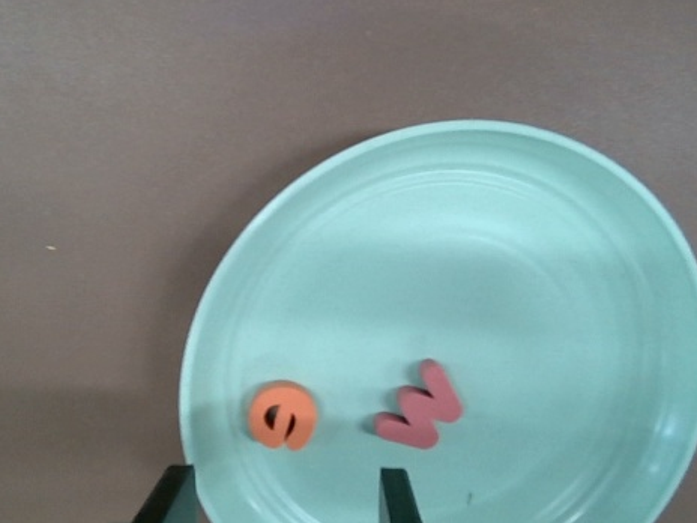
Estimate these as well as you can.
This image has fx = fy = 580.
What's the distance to the spot at column 467, row 385 from the camera position? I need it in cm. It's roughly 23.2 centimeters from the lens.
The spot at column 26, row 329 — depth? I need it in cm. I'd estimate 20.9 centimeters.
In this picture, how far from the camera is the spot at column 123, row 126? I need it in cm. It's 20.3 centimeters away.
Estimate depth: the spot at column 337, row 402. I need it in cm. Roughly 22.5 centimeters.
Less than 9.9 centimeters between the lens and the spot at column 431, row 444? no
Report the depth value at the spot at column 26, row 96. I need it in cm. 19.7 centimeters or so.
how far away is the spot at column 648, row 355 from the camera in this shot
I need it in cm. Looks like 23.1 centimeters.
